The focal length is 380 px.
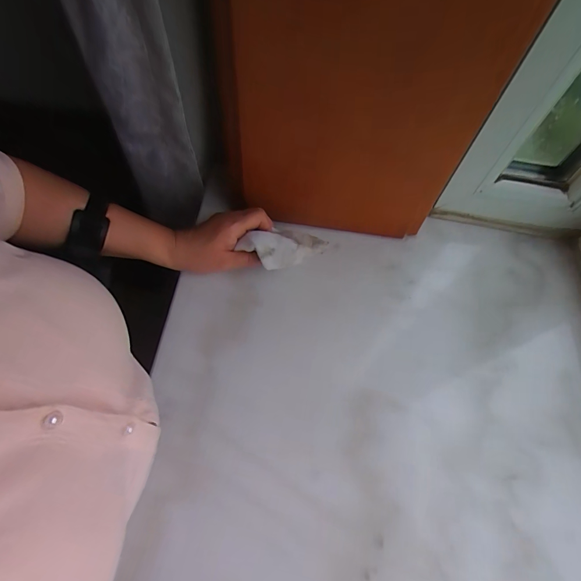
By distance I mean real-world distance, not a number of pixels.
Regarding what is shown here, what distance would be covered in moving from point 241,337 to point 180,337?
2.87 inches

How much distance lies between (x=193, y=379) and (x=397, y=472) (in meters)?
0.25

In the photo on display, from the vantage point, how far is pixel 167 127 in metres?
0.49

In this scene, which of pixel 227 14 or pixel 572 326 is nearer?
pixel 227 14

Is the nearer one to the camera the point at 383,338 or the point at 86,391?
the point at 86,391

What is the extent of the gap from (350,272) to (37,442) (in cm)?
38.4

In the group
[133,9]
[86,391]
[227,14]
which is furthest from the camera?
[133,9]

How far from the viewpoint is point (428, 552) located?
1.221 ft

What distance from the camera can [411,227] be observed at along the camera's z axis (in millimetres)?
535

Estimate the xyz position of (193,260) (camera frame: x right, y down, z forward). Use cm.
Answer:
(-12.1, -3.8, 47.0)

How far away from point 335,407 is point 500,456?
0.19 metres

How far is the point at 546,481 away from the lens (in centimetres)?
40.2

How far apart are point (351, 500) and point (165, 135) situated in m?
0.50

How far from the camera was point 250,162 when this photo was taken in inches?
18.61

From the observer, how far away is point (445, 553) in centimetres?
37.2

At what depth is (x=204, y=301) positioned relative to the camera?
466 millimetres

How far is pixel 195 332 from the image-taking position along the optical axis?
451 millimetres

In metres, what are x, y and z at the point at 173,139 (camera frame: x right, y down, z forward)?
(-0.156, -0.202, 0.501)

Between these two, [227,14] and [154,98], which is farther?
[154,98]

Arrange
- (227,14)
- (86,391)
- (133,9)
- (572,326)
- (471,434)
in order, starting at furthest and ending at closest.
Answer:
(572,326) > (471,434) > (133,9) > (227,14) > (86,391)

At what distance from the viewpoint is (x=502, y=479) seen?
0.40 metres

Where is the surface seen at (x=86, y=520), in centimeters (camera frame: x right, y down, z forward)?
(-13.2, 14.8, 24.2)

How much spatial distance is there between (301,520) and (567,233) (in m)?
0.52
